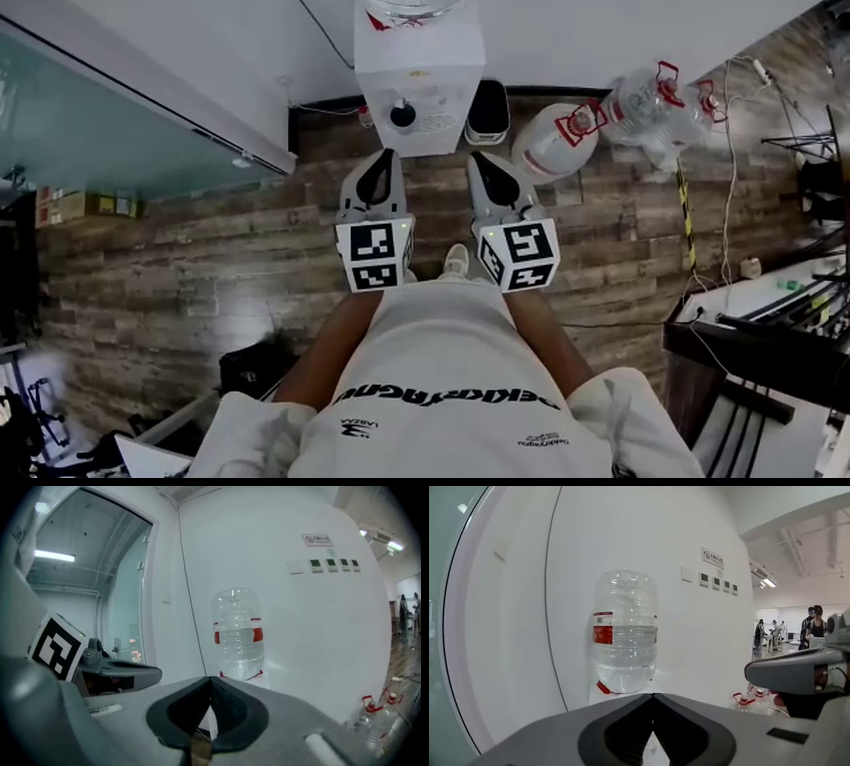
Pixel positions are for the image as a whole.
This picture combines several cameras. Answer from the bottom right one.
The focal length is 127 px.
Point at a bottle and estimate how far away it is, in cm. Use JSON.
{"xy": [624, 631], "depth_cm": 39.8}
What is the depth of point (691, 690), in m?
0.833
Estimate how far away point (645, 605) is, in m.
0.437
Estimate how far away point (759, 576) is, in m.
3.427
